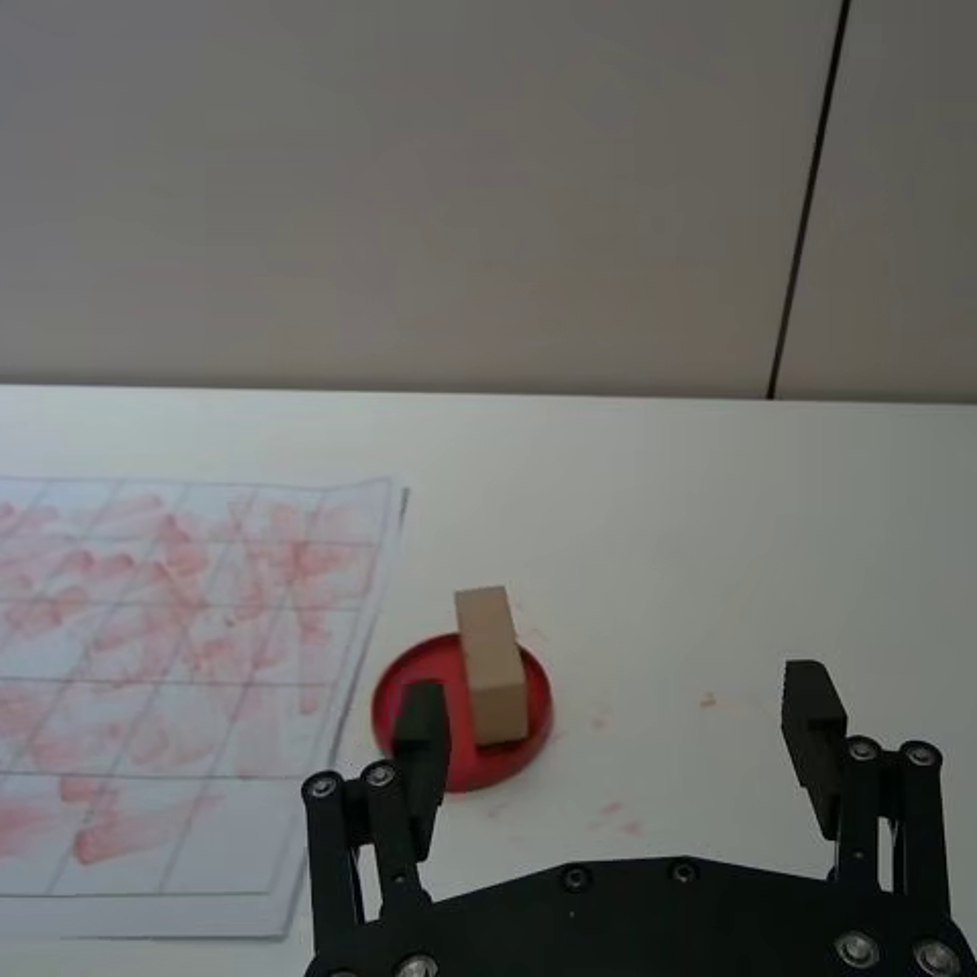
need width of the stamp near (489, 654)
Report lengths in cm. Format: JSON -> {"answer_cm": 1.8}
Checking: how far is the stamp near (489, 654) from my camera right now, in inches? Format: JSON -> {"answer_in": 10.0}
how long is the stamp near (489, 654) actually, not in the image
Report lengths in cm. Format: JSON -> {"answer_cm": 5.1}
